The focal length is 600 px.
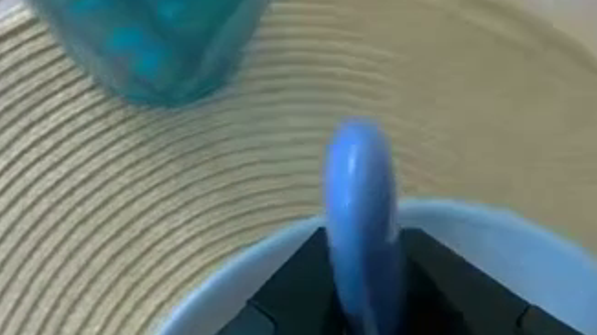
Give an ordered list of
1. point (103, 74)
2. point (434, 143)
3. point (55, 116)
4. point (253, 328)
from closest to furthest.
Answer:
point (253, 328), point (103, 74), point (55, 116), point (434, 143)

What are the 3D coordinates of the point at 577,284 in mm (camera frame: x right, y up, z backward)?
(70, -30, -146)

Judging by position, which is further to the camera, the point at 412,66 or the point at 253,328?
the point at 412,66

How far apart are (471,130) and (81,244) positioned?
0.147m

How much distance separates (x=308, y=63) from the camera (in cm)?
22.3

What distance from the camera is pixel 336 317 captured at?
78mm

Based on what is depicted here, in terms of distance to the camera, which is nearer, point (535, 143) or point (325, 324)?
point (325, 324)

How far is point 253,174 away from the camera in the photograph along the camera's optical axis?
0.210m

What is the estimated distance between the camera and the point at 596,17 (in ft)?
0.817

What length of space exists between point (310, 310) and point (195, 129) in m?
0.147

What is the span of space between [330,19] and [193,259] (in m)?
0.104

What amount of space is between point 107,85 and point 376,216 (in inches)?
5.71

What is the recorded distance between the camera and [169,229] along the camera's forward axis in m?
0.202

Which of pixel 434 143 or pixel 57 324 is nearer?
pixel 57 324

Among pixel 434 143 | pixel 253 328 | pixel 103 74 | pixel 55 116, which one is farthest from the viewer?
pixel 434 143

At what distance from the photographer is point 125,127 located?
20.7 cm

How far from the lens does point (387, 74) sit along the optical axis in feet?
0.745

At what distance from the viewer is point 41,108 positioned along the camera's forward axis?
204 millimetres

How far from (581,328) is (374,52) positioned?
124mm

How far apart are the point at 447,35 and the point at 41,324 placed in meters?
0.180

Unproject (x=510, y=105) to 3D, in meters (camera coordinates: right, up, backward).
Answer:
(0.085, 0.025, -0.233)

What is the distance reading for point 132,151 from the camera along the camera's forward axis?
0.674 feet

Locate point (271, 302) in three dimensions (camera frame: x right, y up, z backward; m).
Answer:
(-0.003, -0.017, -0.074)
